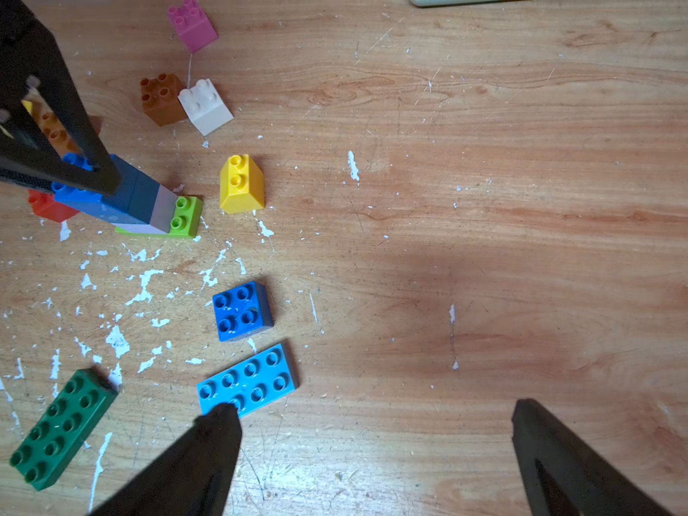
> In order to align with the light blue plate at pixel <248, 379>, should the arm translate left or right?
left
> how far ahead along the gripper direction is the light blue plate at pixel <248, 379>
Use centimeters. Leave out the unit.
8
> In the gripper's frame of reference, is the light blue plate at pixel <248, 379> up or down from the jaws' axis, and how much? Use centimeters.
down by 8
